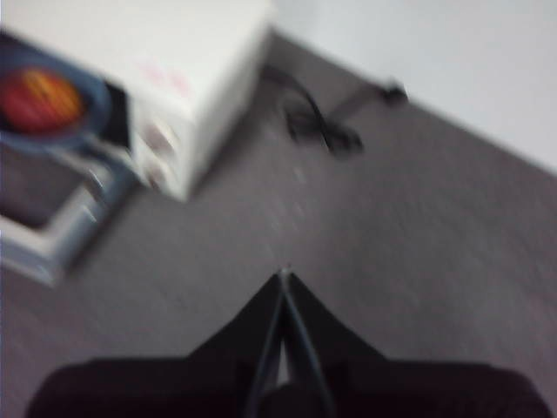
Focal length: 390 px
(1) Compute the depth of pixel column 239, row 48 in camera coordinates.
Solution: approx. 39.8 centimeters
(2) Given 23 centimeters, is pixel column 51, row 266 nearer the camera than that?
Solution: no
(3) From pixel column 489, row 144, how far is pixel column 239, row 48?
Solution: approx. 55.6 centimeters
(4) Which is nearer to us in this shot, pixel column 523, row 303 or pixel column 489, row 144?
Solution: pixel column 523, row 303
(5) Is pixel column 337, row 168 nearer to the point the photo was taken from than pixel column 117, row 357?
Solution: no
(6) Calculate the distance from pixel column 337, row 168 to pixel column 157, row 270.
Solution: approx. 30.9 centimeters
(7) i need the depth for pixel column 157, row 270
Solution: approx. 48.0 centimeters
